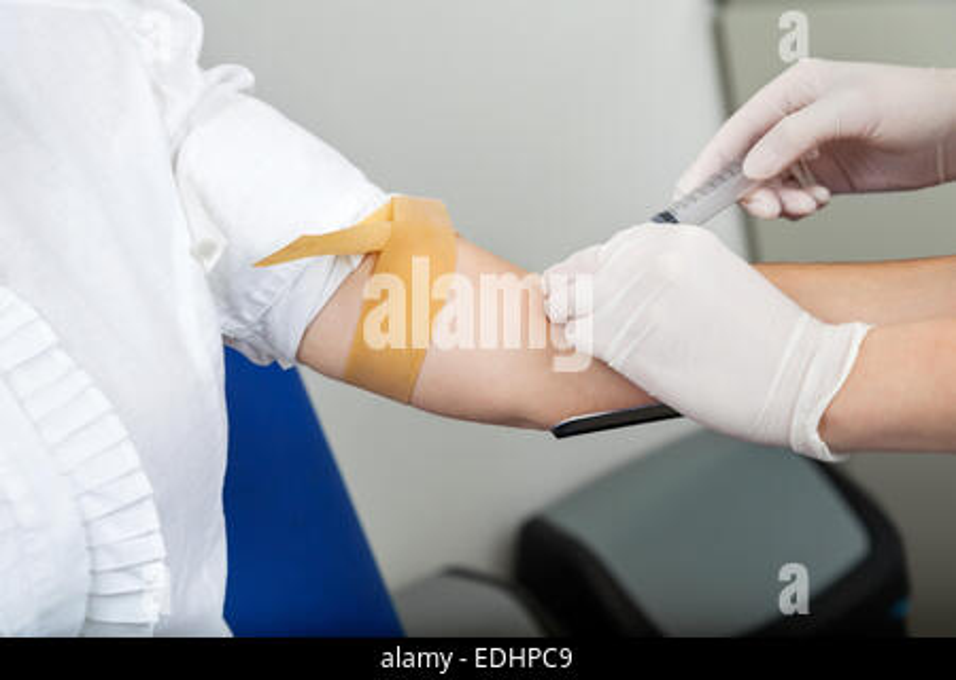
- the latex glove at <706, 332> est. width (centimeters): 8.1
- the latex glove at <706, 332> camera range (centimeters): 75.8
